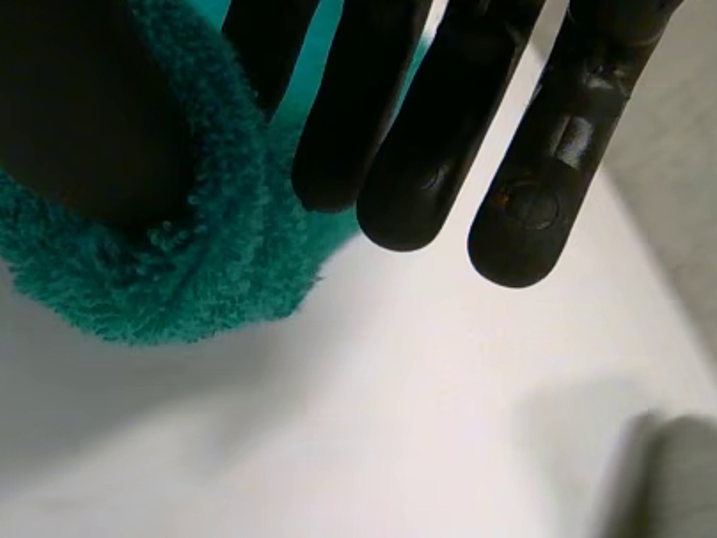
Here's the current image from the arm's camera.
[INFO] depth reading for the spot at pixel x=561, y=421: 0.32 metres
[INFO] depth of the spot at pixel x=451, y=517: 0.23 metres
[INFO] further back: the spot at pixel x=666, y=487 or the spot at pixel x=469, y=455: The spot at pixel x=666, y=487
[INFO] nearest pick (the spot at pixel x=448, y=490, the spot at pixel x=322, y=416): The spot at pixel x=322, y=416
